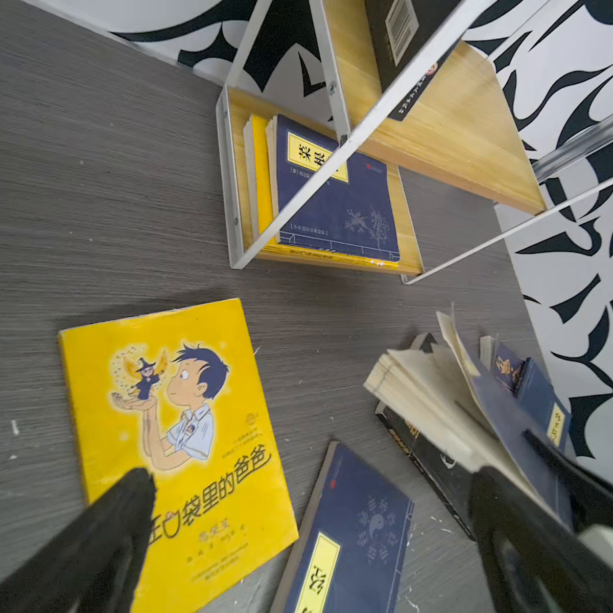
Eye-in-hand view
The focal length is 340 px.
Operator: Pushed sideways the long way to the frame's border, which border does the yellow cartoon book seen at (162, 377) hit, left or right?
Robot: Right.
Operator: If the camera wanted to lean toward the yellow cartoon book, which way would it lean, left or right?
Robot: Left.
